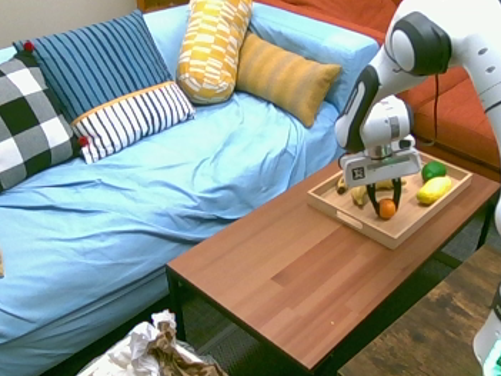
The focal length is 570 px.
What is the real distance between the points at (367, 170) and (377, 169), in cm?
2.5
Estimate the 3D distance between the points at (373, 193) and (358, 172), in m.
0.076
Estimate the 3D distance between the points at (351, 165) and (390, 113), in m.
0.200
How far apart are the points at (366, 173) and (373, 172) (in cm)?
1.8
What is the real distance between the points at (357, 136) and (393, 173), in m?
0.241
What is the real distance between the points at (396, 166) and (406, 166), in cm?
2.6
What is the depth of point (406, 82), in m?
1.096
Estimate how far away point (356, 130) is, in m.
1.224
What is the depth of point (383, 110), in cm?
125.8
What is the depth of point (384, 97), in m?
1.137
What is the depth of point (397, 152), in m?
1.398
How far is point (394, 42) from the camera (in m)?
1.072
